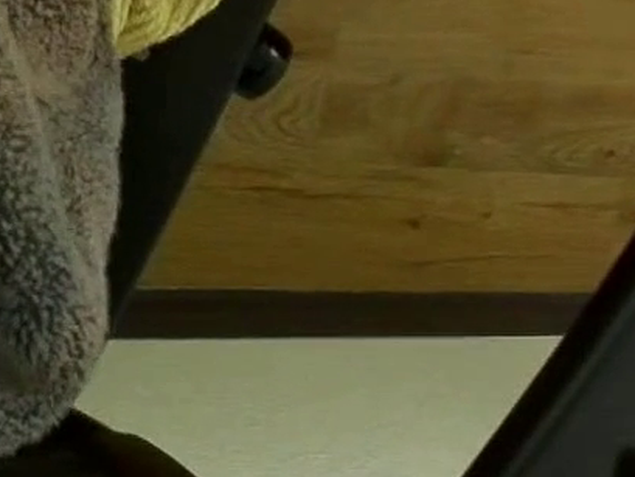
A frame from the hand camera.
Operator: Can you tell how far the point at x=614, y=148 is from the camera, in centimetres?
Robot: 129.3 centimetres
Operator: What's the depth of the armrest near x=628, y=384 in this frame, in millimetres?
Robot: 334 millimetres
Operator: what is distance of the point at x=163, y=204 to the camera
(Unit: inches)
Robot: 19.6 inches
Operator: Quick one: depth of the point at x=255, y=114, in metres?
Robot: 1.080 metres
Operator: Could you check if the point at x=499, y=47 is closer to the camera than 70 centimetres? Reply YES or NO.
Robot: NO
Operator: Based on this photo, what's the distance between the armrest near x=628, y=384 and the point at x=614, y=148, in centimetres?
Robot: 99.2 centimetres
